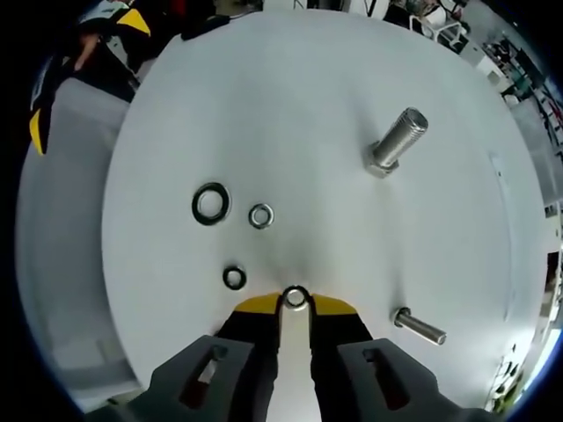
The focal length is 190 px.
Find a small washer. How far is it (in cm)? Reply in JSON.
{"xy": [260, 207], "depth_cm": 13.9}
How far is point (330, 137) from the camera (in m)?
0.15
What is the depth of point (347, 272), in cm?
12.9
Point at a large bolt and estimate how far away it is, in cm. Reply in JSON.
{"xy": [411, 125], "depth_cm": 8.3}
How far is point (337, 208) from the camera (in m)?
0.14
